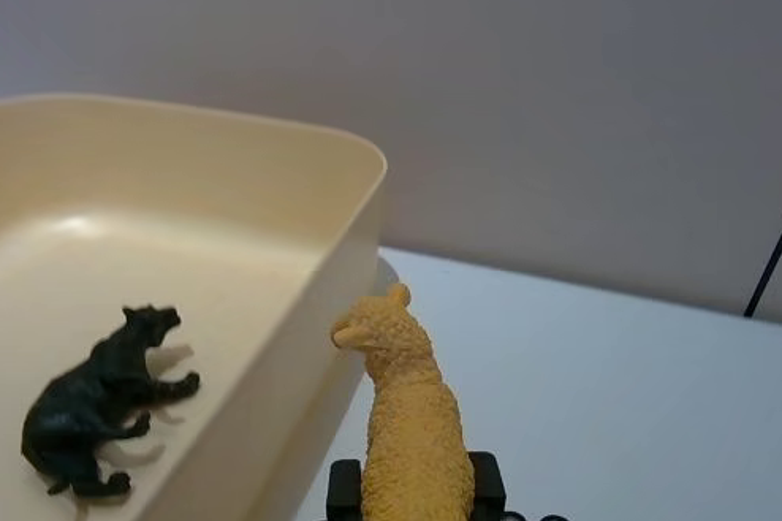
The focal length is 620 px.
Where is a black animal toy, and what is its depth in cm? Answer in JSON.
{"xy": [84, 409], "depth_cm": 25.2}
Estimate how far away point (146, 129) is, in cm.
36.9
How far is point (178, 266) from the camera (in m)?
0.377
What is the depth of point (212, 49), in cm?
36.9
